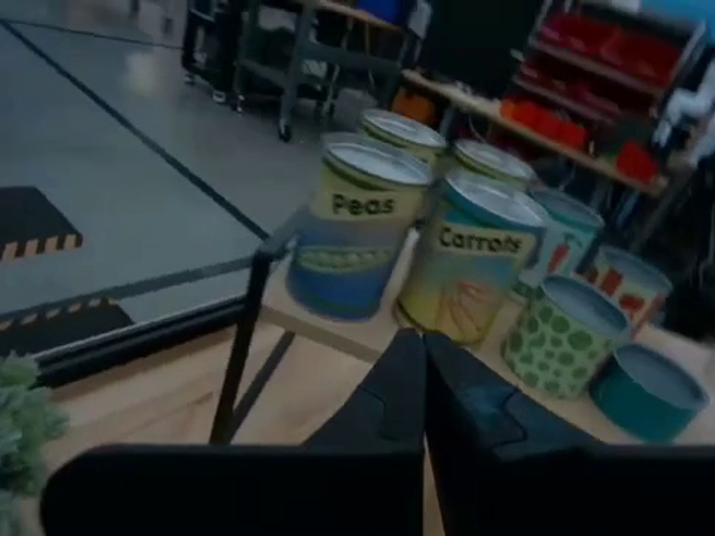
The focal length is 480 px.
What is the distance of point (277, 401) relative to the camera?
1.401 ft

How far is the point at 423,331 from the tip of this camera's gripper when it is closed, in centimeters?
20.3

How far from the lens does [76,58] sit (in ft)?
12.550

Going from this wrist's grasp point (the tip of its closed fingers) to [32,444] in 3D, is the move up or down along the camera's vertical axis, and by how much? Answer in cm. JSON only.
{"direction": "down", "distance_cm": 6.4}

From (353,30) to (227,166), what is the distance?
1.468m

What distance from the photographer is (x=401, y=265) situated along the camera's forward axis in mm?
383

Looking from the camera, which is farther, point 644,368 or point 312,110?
point 312,110

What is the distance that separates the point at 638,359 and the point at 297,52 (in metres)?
3.553

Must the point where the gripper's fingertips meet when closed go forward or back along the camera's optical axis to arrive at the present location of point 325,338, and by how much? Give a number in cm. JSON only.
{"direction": "forward", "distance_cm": 18.9}

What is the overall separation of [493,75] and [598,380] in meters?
4.366

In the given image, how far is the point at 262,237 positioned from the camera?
7.884 feet

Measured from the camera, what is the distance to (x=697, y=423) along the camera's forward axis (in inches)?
12.52

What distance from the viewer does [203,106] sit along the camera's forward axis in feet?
12.464

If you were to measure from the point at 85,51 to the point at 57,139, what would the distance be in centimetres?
192.9

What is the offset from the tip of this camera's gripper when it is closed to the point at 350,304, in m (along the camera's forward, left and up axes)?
(0.192, 0.020, -0.003)

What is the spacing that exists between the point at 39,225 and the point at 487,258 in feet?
7.020

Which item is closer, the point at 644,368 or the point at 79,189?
the point at 644,368

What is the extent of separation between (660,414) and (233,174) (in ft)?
9.351

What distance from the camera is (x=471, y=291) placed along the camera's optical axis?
28.9cm

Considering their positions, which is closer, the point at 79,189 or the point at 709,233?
the point at 709,233

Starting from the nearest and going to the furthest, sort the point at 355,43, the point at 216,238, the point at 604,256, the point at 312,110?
1. the point at 604,256
2. the point at 216,238
3. the point at 355,43
4. the point at 312,110

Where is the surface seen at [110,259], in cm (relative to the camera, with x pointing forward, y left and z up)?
(190.8, 95.0, 3.1)

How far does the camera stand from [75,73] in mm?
3560

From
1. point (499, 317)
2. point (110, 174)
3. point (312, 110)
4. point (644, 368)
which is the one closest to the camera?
point (644, 368)

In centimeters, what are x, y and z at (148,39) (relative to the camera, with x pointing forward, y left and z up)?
(463.6, 196.4, 215.2)

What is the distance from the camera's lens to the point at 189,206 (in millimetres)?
2457

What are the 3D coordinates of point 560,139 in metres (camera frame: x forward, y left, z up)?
(3.166, -1.367, 0.865)
